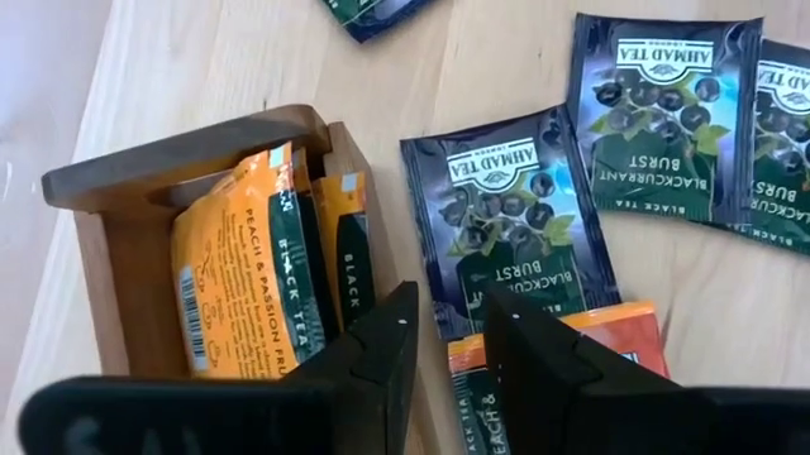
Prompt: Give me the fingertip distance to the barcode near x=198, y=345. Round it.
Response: Something like 0.07 m.

